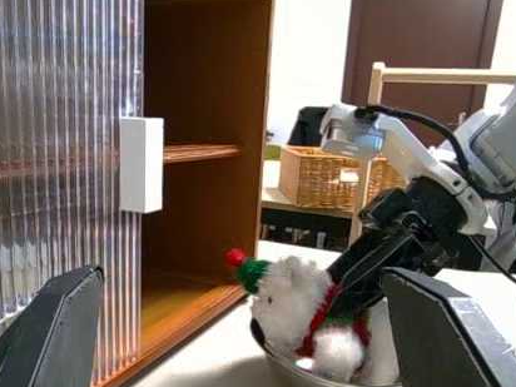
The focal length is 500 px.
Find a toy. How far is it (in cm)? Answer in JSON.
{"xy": [293, 293], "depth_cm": 35.0}
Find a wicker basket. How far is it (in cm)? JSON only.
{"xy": [318, 180], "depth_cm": 112.9}
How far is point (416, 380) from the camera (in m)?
0.09
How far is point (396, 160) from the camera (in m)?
0.38
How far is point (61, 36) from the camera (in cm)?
26.5
